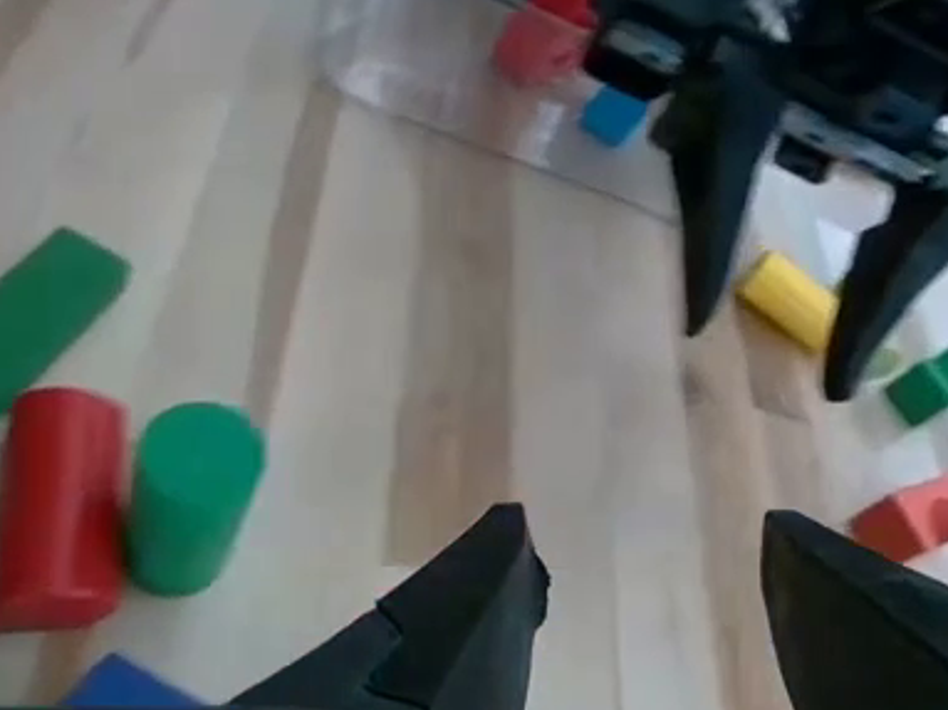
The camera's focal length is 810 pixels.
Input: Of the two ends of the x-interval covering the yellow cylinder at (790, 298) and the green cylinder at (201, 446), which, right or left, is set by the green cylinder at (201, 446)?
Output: left
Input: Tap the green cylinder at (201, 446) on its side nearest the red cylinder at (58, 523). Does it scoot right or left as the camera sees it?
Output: right
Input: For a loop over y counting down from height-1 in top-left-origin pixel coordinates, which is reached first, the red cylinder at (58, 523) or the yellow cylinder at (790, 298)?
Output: the red cylinder
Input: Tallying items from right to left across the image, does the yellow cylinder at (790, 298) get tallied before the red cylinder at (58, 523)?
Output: yes
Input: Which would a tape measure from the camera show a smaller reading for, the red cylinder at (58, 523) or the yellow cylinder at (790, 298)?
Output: the red cylinder
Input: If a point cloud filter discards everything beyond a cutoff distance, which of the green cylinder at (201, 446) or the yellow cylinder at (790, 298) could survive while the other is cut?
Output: the green cylinder
